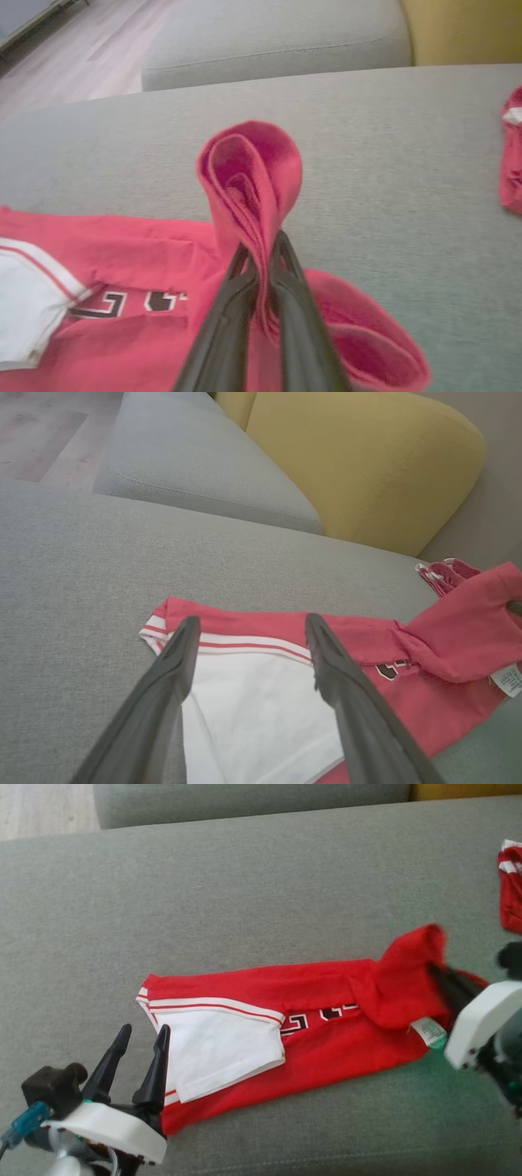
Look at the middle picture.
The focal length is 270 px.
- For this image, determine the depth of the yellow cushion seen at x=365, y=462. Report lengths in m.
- I'd estimate 0.699 m.
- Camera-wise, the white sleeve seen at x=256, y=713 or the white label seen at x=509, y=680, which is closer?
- Pretty sure it's the white sleeve.
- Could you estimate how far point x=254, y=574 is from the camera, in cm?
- That's 31.8 cm.
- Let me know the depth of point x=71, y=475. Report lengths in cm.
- Around 110.5 cm.
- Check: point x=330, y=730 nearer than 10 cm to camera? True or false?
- false
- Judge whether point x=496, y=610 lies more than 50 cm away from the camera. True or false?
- false
